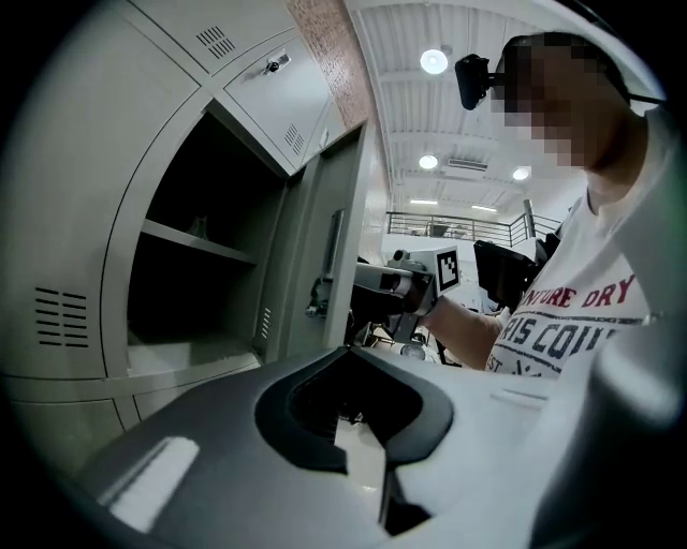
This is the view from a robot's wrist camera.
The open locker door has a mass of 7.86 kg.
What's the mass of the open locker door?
7.86 kg
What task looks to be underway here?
Someone seems to be opening or closing a metal locker door using a hand-held gripper device.
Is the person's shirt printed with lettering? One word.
Yes
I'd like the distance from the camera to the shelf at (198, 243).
The distance from the camera to the shelf at (198, 243) comes out to 0.20 meters.
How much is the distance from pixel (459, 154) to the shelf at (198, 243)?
The distance from pixel (459, 154) to the shelf at (198, 243) is 6.00 meters.
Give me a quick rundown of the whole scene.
A wide fisheye view shows grey metal lockers on the left, one of them open with a shelf inside. On the right, a person in a white printed t-shirt, with the face pixelated, stands by the open door holding a device with a black-and-white square marker. Behind them is a bright room with ceiling lights and a railed upper level.
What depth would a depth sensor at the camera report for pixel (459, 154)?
Measured from the camera, pixel (459, 154) is 3.52 meters away.
